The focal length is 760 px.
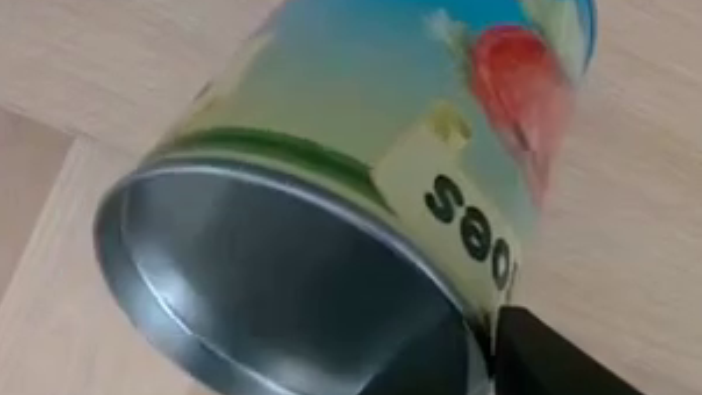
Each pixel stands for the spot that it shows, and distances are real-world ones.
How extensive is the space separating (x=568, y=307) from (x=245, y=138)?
0.496ft

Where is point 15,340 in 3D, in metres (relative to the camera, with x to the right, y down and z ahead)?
(-0.154, 0.066, 0.356)

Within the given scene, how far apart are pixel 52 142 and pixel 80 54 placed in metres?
0.152

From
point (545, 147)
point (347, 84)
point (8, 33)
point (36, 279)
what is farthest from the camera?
point (36, 279)

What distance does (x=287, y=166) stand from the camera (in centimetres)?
9.7

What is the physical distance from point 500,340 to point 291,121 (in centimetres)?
4.0

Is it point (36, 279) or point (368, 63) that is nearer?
point (368, 63)

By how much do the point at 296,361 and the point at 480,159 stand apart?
55mm

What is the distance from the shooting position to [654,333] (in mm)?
224

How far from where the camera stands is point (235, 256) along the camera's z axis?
13.9cm

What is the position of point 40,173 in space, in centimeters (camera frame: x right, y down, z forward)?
(-14.2, -1.1, 35.7)

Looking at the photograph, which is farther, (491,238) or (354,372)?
(354,372)

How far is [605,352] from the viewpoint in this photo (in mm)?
224

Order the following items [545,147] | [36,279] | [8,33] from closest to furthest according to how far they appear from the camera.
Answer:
1. [545,147]
2. [8,33]
3. [36,279]

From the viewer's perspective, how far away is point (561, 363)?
0.084 meters

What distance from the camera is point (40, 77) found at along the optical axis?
216 millimetres

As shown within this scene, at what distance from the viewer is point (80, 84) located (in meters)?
0.218

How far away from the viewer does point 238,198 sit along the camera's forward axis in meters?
0.134

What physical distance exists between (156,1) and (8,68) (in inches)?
1.76

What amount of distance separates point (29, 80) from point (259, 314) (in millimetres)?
117

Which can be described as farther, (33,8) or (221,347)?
(33,8)

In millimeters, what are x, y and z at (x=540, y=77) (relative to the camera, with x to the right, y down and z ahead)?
(34, -21, 133)

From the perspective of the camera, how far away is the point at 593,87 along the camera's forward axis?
22.4 centimetres
